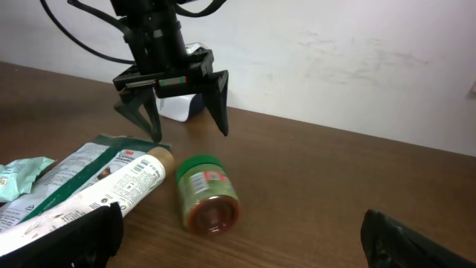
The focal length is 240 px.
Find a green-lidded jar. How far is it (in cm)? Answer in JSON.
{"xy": [210, 205], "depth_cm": 26.2}
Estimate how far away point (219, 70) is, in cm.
62.1
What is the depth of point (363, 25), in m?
0.499
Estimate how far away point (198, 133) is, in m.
0.508
